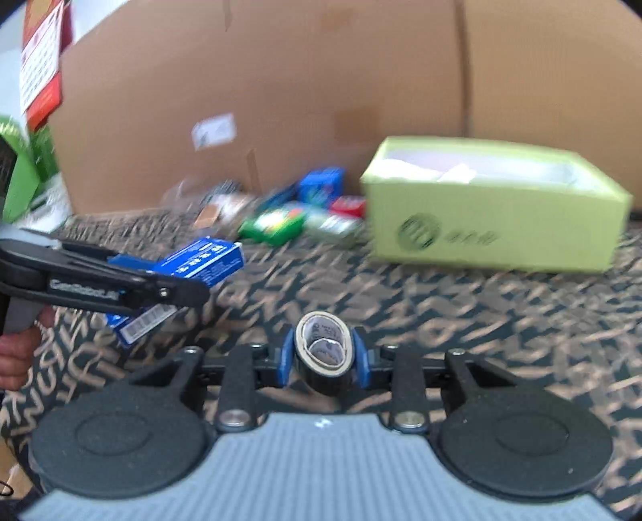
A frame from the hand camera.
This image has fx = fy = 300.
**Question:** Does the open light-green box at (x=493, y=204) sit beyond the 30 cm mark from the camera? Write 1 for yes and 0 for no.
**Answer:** 0

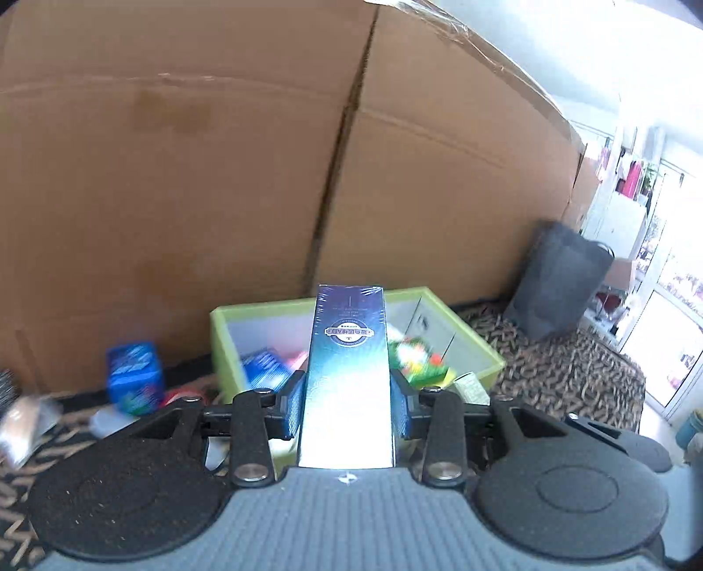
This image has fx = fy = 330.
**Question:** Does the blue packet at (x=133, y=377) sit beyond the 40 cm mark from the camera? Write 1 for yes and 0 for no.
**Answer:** 0

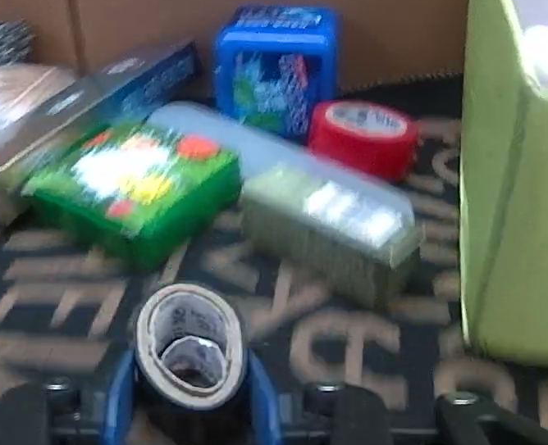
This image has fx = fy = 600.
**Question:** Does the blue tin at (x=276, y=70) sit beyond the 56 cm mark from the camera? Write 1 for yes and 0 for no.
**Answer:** 0

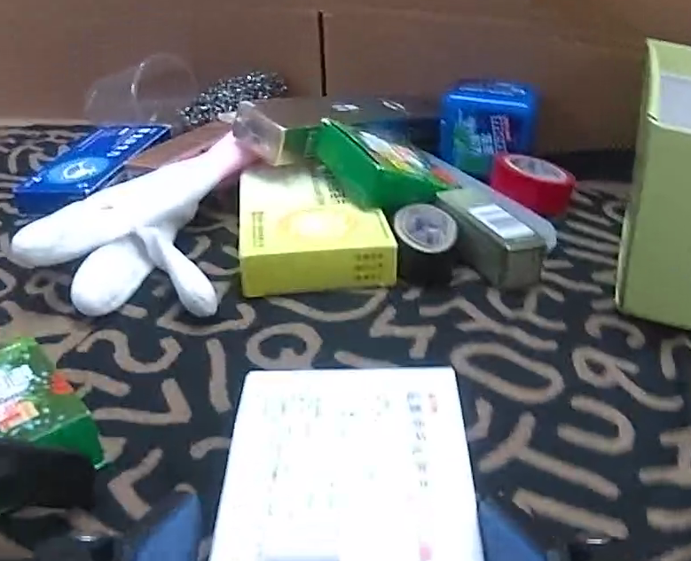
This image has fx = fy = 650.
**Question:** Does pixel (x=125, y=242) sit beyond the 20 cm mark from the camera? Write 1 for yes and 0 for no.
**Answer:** 1

